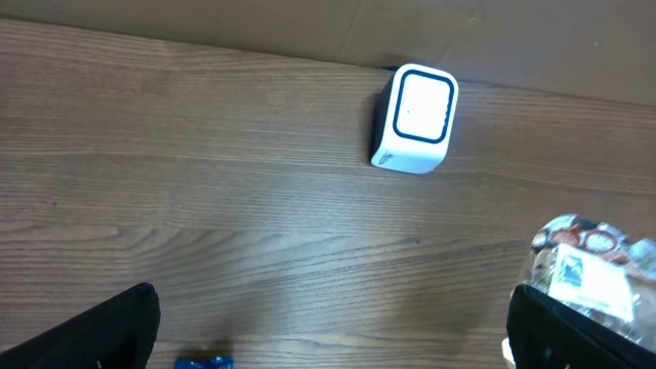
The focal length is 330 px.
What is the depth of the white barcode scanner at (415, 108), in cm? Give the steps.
Real span ≈ 13.8 cm
Endpoints: (403, 172), (424, 67)
Apparent span = sqrt((424 - 403)^2 + (172 - 67)^2) = 107 px
Depth = focal length * real span / apparent span = 330 * 13.8 / 107 = 42.6 cm
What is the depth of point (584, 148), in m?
0.560
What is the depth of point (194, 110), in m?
0.435
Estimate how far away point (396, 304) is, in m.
0.429
